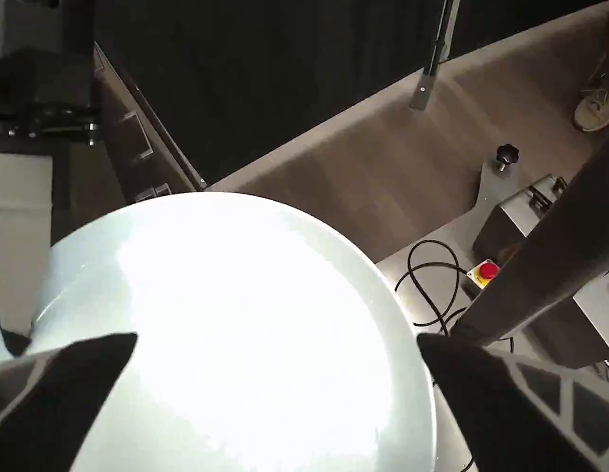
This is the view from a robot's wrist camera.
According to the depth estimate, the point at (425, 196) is 1.36 m from the camera.
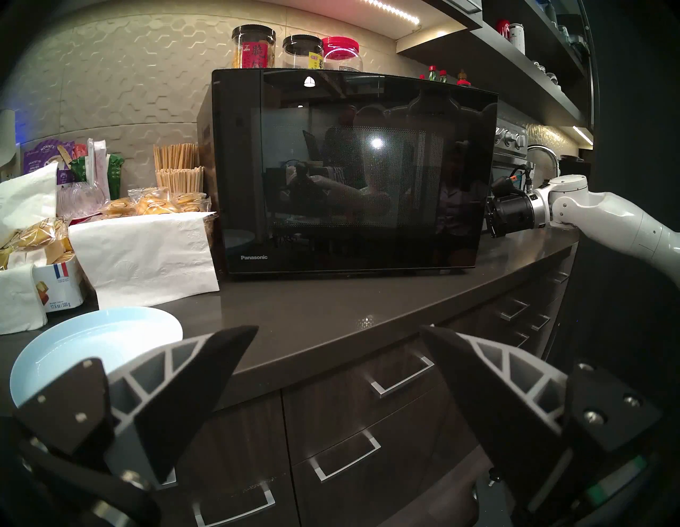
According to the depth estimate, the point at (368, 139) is 0.36 m from the camera.
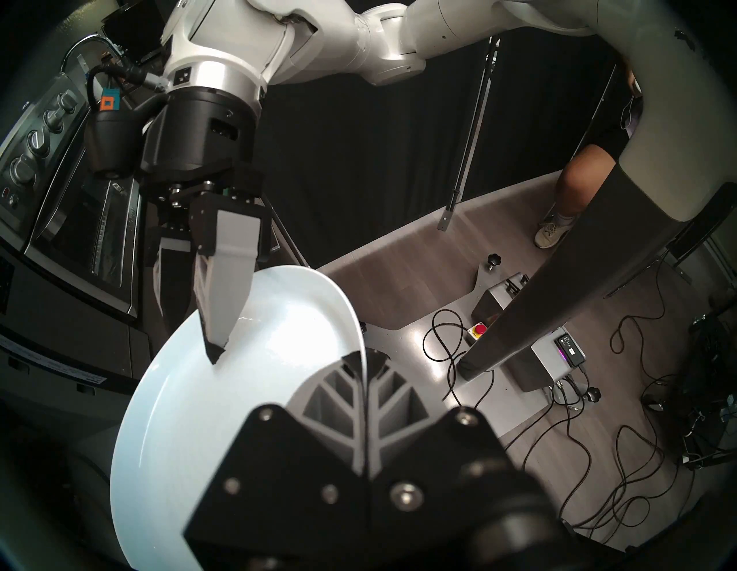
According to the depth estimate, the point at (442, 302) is 1.32 m from the camera.
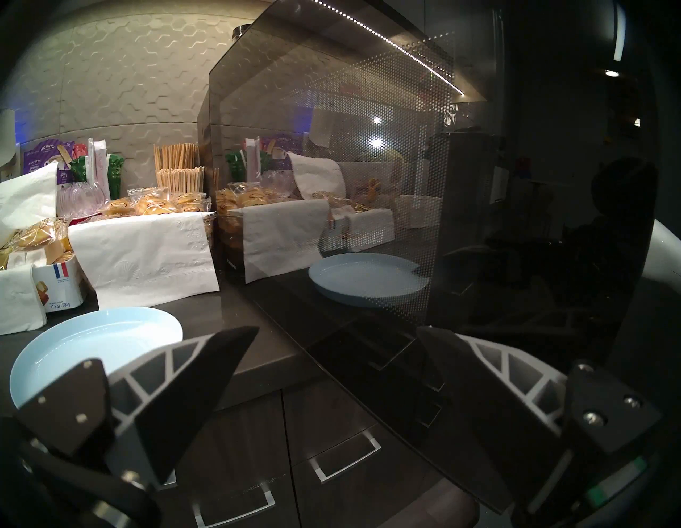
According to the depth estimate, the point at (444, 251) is 0.12 m from the camera.
